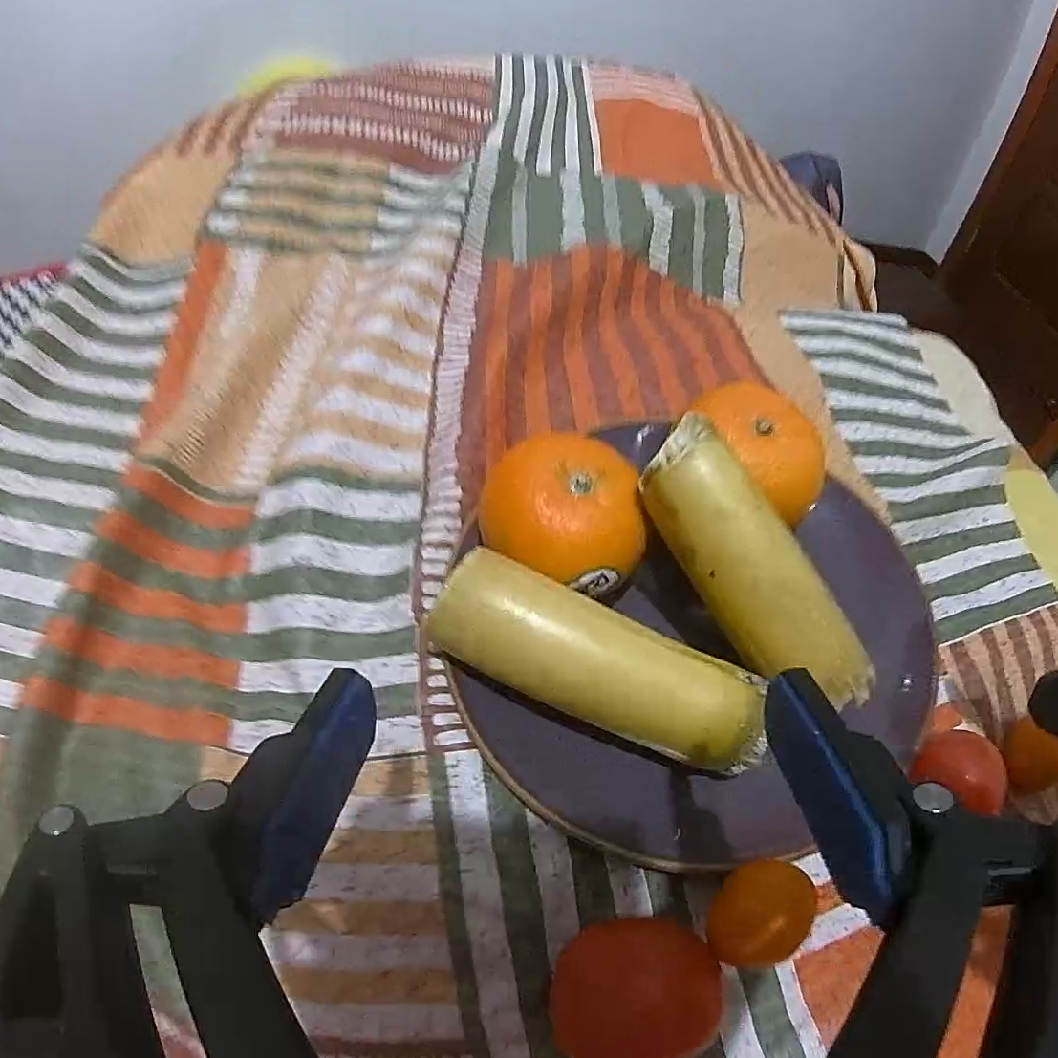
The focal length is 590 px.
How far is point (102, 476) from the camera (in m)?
0.21
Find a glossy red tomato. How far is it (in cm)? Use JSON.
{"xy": [960, 760], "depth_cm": 16.2}
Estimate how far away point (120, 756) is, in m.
0.15
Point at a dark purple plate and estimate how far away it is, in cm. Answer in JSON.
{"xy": [610, 794], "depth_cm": 17.2}
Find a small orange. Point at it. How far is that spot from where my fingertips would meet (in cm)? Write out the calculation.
Where the fingertips would meet: at (571, 672), depth ≈ 13.1 cm
Small orange: at (759, 422), depth ≈ 21.6 cm
Ahead = object depth - fingertip depth = 21.6 - 13.1 = 8.5 cm
Right of the fingertips ≈ 7.2 cm
Down from the fingertips ≈ -7.2 cm
Total distance = √(ahead² + right² + down²) = √(8.5² + 7.2² + (-7.2)²) = 13.3 cm
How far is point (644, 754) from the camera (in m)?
0.19
